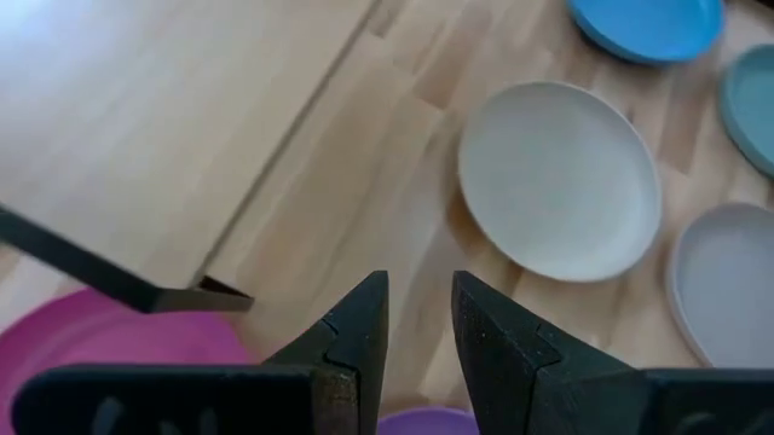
wrist image vertical delta from the gripper axis to the pink plate near [81, 330] ... 12 cm down
the pink plate near [81, 330] left/right of gripper ... Left
